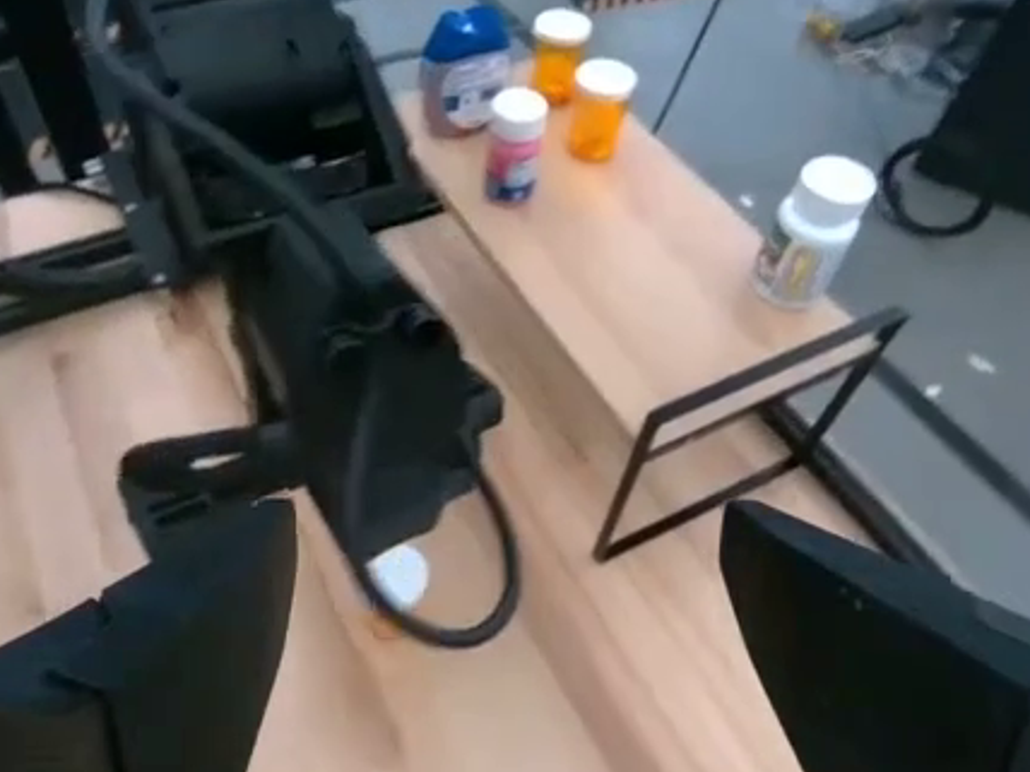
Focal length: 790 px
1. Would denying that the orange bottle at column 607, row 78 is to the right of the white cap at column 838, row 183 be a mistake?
No.
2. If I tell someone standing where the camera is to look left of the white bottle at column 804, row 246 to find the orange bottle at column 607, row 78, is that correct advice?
Yes.
